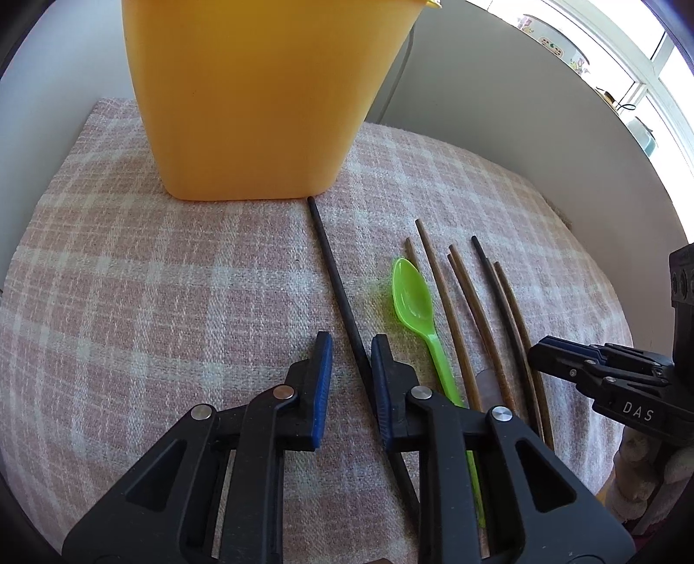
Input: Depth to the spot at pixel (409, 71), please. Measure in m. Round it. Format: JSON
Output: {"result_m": 0.31}
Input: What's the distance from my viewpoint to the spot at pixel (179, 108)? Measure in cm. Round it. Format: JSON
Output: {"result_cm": 8}
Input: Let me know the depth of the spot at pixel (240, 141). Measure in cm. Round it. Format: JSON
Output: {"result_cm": 11}
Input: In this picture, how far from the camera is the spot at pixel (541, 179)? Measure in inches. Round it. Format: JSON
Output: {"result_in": 12}
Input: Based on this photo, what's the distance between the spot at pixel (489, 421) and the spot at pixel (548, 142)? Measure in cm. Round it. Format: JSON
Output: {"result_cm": 39}
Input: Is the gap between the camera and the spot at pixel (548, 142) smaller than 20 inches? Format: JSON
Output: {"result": true}
